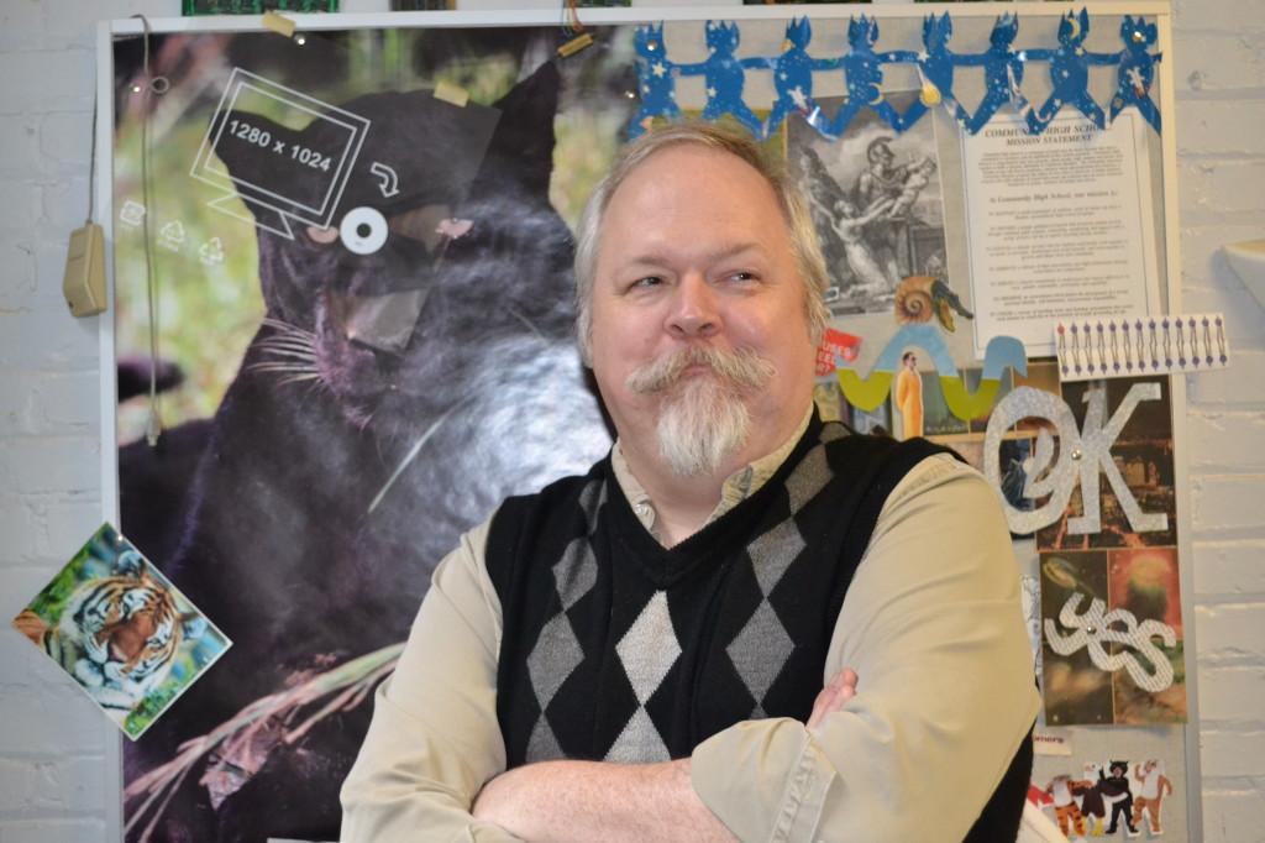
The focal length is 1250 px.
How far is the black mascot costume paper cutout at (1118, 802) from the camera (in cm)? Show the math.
Endpoints: (1118, 760), (1128, 836)
True size ≈ 12.4 cm
Apparent size = √((1128 - 1118)² + (836 - 760)²) = 77 px
Depth = focal length · true size / apparent size = 1250 · 12.4 / 77 = 201.3 cm
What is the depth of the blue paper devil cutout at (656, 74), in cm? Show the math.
Endpoints: (648, 24), (640, 135)
True size ≈ 18.3 cm
Apparent size = √((648 - 640)² + (135 - 24)²) = 111 px
Depth = focal length · true size / apparent size = 1250 · 18.3 / 111 = 206.1 cm
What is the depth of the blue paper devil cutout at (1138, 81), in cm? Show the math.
Endpoints: (1153, 20), (1153, 128)
True size ≈ 18.1 cm
Apparent size = 128 - 20 = 108 px
Depth = focal length · true size / apparent size = 1250 · 18.1 / 108 = 209.5 cm
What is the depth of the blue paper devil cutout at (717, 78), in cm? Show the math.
Endpoints: (726, 21), (753, 134)
True size ≈ 19.2 cm
Apparent size = √((753 - 726)² + (134 - 21)²) = 116 px
Depth = focal length · true size / apparent size = 1250 · 19.2 / 116 = 206.9 cm
